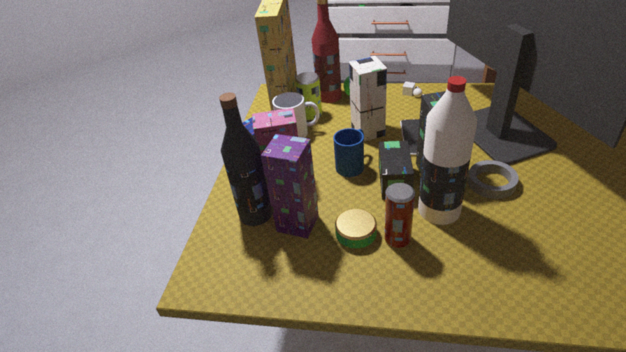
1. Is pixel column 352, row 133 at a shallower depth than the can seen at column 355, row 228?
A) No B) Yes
A) No
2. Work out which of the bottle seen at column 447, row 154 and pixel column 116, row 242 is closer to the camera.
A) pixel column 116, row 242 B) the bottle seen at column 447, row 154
B) the bottle seen at column 447, row 154
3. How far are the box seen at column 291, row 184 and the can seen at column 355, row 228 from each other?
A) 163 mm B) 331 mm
A) 163 mm
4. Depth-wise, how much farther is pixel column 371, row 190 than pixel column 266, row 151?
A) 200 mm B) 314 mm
A) 200 mm
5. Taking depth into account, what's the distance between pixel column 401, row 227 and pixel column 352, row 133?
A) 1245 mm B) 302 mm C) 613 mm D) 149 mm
B) 302 mm
